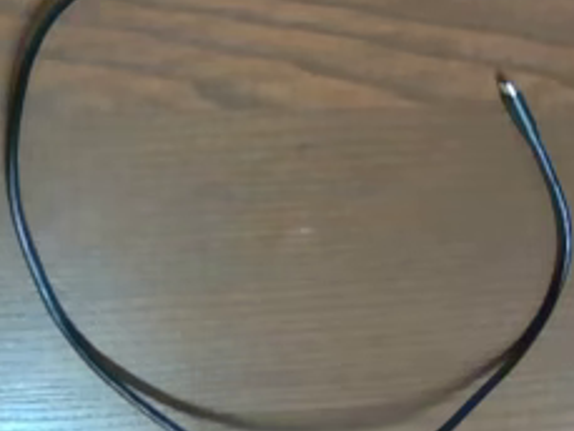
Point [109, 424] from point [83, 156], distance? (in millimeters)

113

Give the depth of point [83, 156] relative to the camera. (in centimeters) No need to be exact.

32

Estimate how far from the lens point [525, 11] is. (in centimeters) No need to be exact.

39

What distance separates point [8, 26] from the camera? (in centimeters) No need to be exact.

30

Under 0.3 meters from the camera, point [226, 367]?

no

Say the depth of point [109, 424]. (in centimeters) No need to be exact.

33

